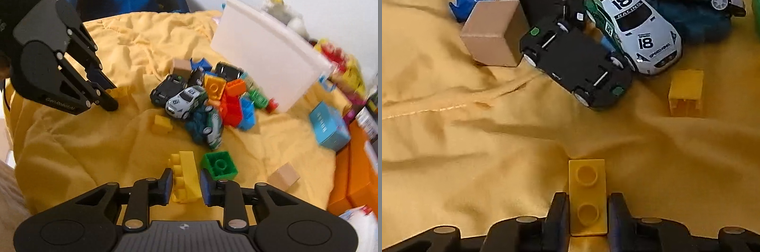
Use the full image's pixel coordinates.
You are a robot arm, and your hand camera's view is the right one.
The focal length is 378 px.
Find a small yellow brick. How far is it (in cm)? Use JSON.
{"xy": [588, 196], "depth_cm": 14.6}
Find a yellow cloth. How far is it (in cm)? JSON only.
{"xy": [386, 113], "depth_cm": 20.5}
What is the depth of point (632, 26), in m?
0.181
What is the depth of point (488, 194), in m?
0.167
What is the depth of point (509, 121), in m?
0.193
